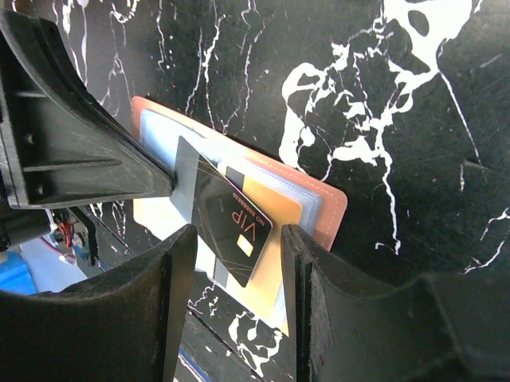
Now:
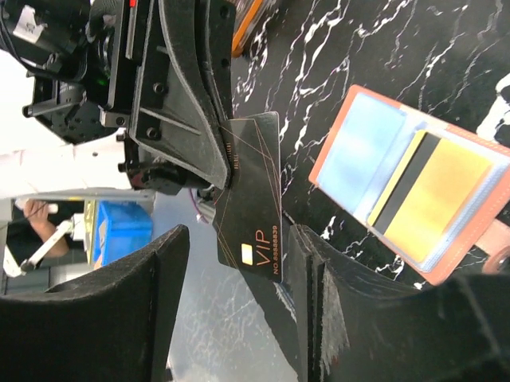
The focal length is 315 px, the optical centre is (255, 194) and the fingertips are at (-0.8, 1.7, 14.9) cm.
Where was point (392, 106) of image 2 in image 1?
[185, 125]
